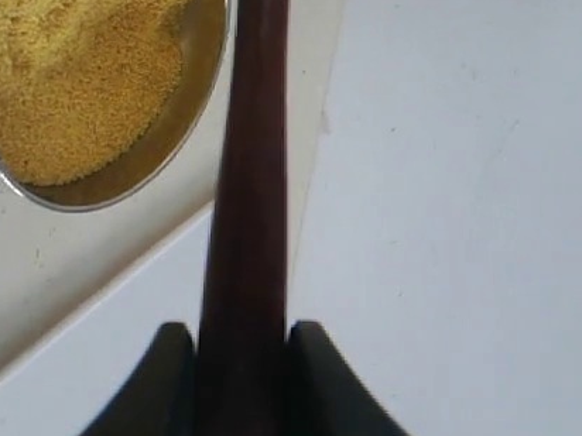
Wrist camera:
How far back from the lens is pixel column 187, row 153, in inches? It's roughly 17.5 inches from the lens.
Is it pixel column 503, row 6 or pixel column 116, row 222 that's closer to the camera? Pixel column 116, row 222 is closer to the camera.
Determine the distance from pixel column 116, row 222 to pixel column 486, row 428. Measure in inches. I'd say 15.2 inches.
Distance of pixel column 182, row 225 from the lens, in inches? Close to 18.2 inches.
